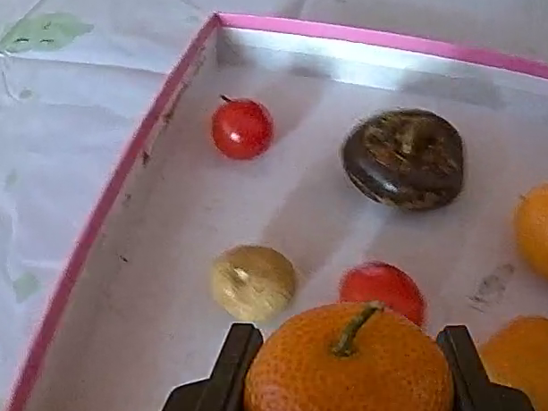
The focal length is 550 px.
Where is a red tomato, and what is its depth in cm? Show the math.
Location: (383, 282)
Edges: (344, 275), (424, 301)
Span in the image = √((424 − 344)² + (301 − 275)²) = 84 px
Actual span ≈ 2.7 cm
Depth = focal length × actual span ÷ span in the image = 550 × 2.7 ÷ 84 = 17.7 cm
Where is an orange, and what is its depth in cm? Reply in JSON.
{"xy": [348, 399], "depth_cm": 8.2}
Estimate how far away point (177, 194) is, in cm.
21.7
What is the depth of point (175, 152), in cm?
23.0
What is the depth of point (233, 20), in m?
0.259
